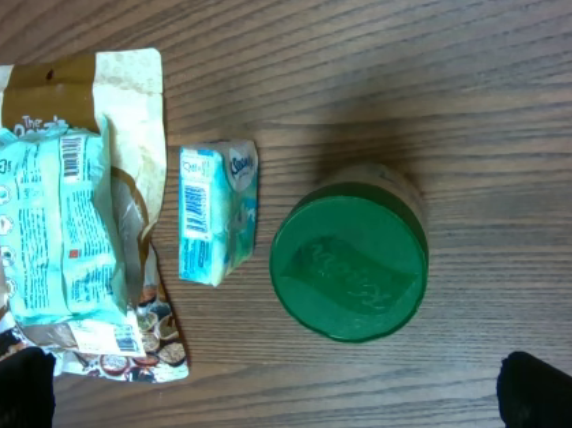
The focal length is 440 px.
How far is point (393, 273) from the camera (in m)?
0.176
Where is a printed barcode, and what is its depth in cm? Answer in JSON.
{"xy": [70, 142], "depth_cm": 26.5}
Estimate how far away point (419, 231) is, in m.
0.184
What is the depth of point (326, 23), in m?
0.238
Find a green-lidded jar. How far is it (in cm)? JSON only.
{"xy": [350, 241], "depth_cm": 17.8}
